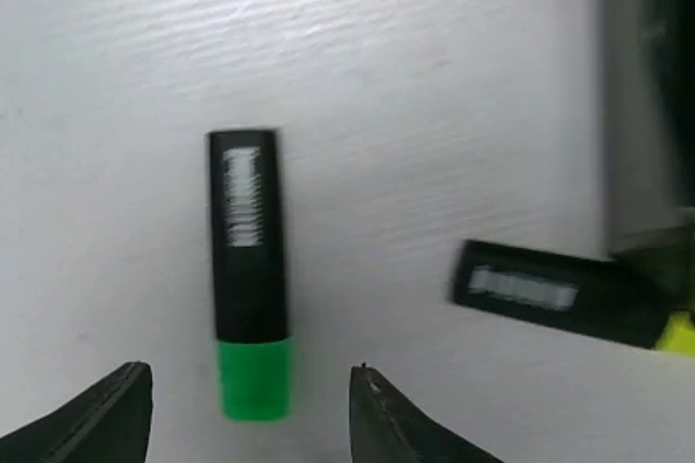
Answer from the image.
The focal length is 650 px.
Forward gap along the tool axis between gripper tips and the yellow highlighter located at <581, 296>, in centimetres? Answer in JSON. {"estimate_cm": 6.0}
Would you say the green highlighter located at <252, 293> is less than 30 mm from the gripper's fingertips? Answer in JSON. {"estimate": false}
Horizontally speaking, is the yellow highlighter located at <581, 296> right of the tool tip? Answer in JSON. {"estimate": true}
